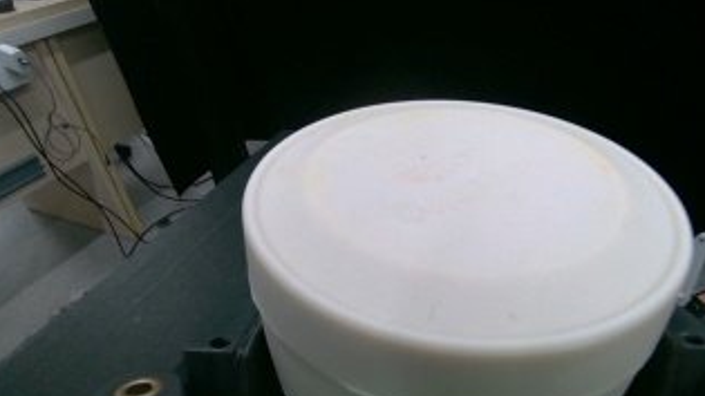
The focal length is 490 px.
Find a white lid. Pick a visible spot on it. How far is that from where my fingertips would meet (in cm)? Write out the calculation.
Where the fingertips would meet: pixel (424, 296), depth ≈ 11.4 cm
White lid: pixel (459, 222), depth ≈ 6.7 cm
Forward = object depth − fingertip depth = 6.7 − 11.4 = -4.7 cm
Right of the fingertips ≈ 0.1 cm
Down from the fingertips ≈ -1.3 cm
Straight-line distance = √(forward² + right² + down²) = √((-4.7)² + 0.1² + (-1.3)²) = 4.9 cm
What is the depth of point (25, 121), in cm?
124.7
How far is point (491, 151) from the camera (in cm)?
8.0
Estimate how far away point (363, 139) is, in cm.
8.2
